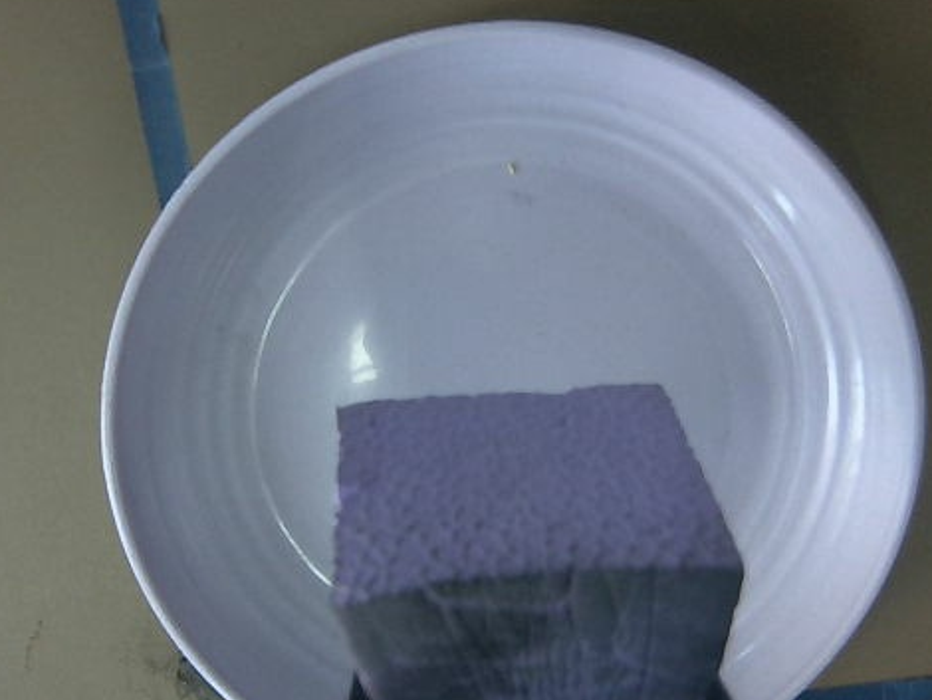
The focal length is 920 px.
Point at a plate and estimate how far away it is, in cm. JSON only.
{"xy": [480, 207], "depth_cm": 23.4}
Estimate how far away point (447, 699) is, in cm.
12.8
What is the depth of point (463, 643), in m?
0.123
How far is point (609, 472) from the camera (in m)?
0.126
